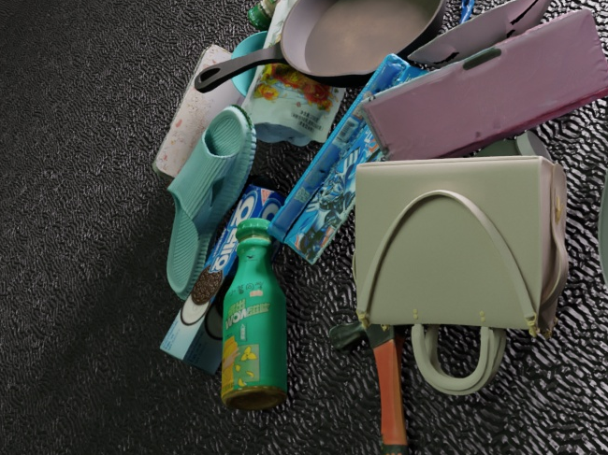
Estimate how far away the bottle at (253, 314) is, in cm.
93.7
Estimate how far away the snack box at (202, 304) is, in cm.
103.3
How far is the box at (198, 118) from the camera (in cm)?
127.2
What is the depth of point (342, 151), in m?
0.92
